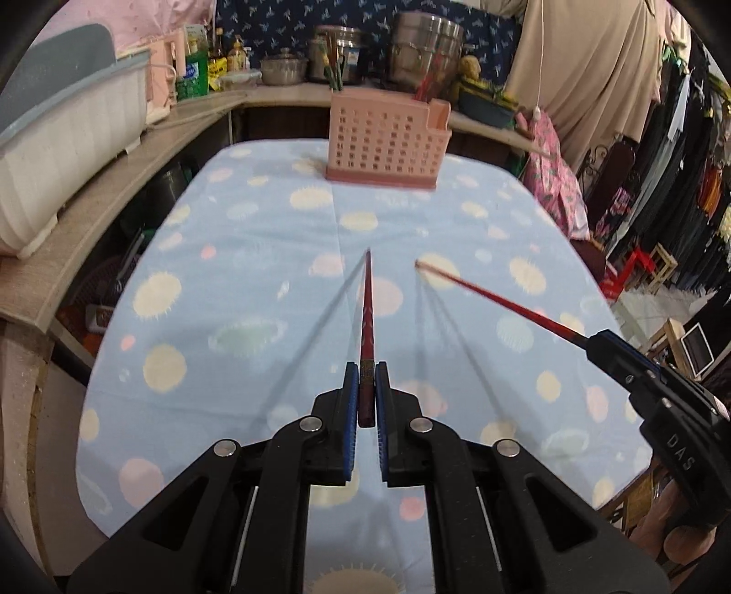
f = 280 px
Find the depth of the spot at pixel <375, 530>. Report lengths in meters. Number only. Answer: 0.150
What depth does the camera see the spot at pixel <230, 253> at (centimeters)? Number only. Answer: 29.4
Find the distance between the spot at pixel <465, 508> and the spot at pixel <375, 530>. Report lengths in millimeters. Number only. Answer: 160
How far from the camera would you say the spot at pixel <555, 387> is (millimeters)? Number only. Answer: 239
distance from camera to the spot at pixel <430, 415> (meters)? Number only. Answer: 0.214
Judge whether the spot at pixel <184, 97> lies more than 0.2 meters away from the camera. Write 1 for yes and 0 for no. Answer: 1
